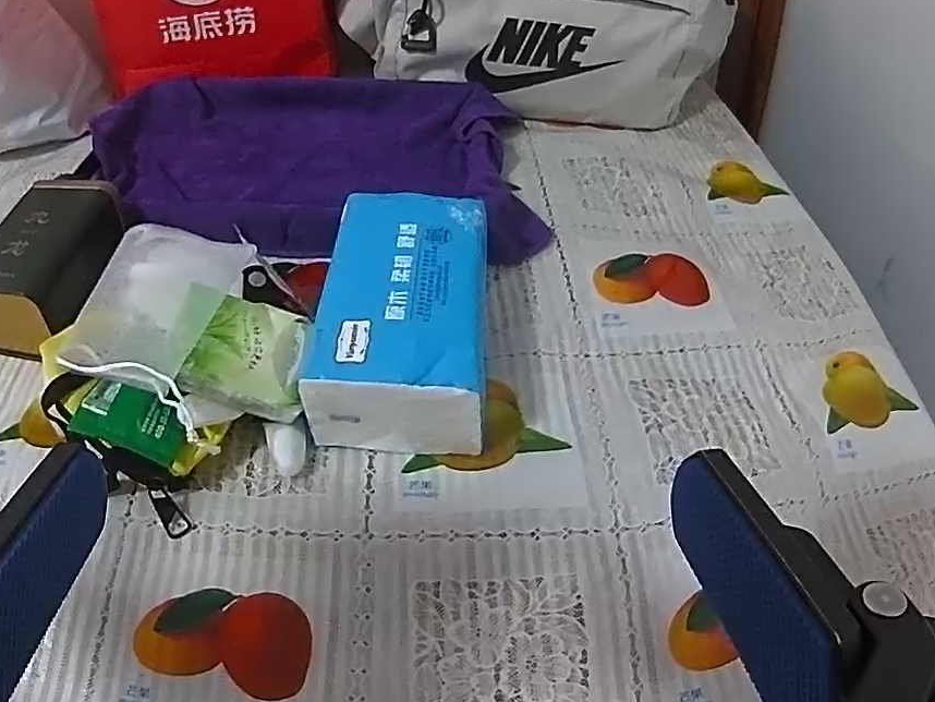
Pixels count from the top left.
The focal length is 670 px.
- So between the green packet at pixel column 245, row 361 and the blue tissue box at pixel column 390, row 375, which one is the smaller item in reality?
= green packet
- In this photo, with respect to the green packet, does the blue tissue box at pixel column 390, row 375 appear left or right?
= right
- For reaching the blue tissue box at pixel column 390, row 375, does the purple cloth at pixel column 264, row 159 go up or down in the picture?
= down
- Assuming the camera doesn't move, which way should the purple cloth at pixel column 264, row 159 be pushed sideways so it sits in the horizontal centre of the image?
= right
